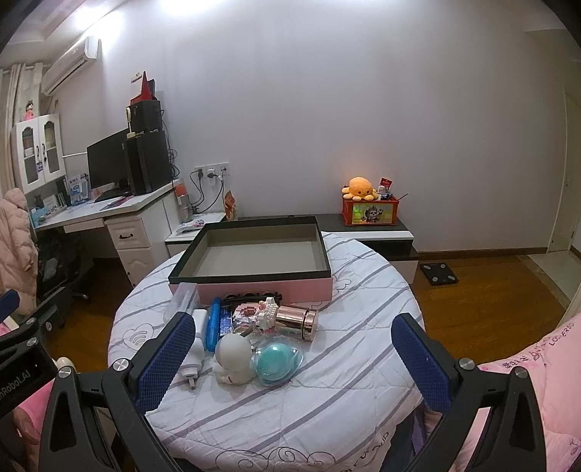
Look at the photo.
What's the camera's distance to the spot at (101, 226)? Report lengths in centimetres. 108.7 cm from the camera.
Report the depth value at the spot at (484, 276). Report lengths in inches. Its depth is about 55.4 in.
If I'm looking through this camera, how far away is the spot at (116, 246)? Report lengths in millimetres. It's about 1153 mm away.
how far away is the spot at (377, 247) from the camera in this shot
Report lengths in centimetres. It's 127.9 cm away.
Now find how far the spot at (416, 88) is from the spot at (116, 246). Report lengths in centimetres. Around 216.9 cm.
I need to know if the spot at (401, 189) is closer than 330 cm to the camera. yes
